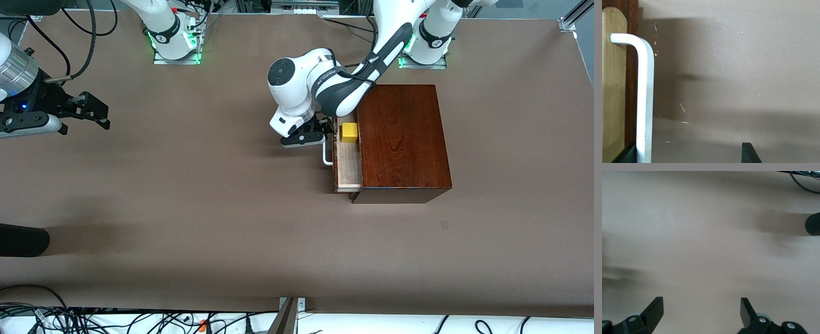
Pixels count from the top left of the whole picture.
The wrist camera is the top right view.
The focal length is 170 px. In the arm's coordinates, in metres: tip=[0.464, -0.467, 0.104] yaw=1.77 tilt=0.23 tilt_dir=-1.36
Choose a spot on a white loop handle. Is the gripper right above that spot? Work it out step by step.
White loop handle: at (644, 105)
Going straight down, the gripper lands at: (712, 114)
Offset right in the image ≈ -0.024 m
Offset up in the image ≈ 0.049 m
Image right, in the arm's axes = (cos(yaw), sin(yaw)) = (cos(1.77), sin(1.77)) = (-0.198, 0.980)
Image up, in the arm's axes = (-sin(yaw), cos(yaw)) = (-0.980, -0.198)
Move = offset right · image right + offset up · image up = -0.024 · (-0.198, 0.980) + 0.049 · (-0.980, -0.198) = (-0.043, -0.033) m
Goal = tip + move = (0.464, -0.467) + (-0.043, -0.033) = (0.421, -0.500) m
Length of the move = √((-0.043)² + (-0.033)²) = 0.054 m
Lined up (within 0.02 m)? 0.054 ≥ 0.02, so no
